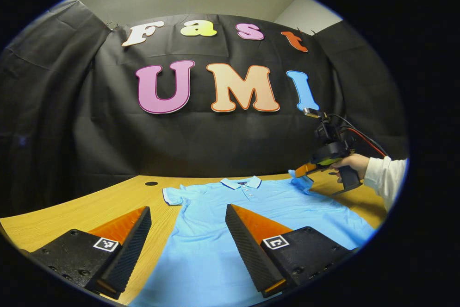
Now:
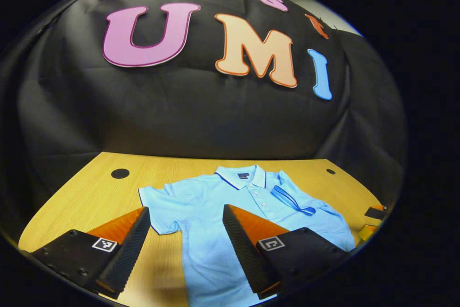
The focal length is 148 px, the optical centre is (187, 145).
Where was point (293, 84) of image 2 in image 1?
[276, 108]
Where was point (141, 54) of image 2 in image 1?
[164, 104]
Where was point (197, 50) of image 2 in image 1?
[198, 98]
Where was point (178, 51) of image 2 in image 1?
[186, 101]
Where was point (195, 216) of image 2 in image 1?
[195, 199]
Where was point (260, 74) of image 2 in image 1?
[245, 107]
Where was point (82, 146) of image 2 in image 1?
[124, 170]
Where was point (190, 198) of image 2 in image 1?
[196, 193]
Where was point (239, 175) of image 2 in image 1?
[239, 182]
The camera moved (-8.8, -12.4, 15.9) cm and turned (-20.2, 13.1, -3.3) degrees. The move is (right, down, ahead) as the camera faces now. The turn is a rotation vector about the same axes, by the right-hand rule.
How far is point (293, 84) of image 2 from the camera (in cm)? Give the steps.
Same point in image 1: (276, 108)
Lens distortion: too large to triangulate
Estimated depth ≈ 38.5 cm
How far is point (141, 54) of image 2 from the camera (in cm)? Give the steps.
Same point in image 1: (164, 104)
Lens distortion: too large to triangulate
Estimated depth ≈ 32.4 cm
